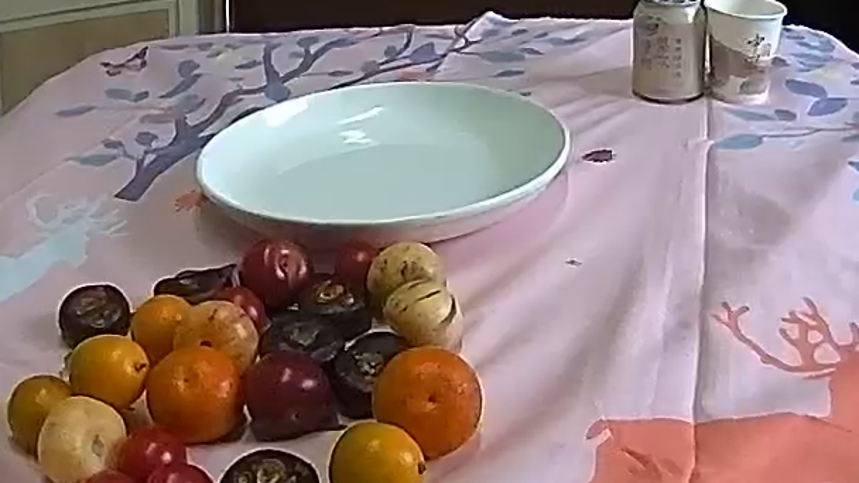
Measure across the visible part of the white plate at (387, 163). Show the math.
Real span ≈ 25.4 cm
Edge pixels: (198, 161), (563, 161)
Span in pixels = 563 − 198 = 365 px
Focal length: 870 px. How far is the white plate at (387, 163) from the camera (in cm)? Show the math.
Distance from the camera = focal length × real span ÷ span in pixels = 870 × 25.4 ÷ 365 = 60.5 cm
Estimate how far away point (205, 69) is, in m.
0.873
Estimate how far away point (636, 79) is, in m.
0.757
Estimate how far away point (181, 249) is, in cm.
55.2
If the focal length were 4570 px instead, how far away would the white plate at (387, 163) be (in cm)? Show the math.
Distance from the camera = focal length × real span ÷ span in pixels = 4570 × 25.4 ÷ 365 = 318.0 cm
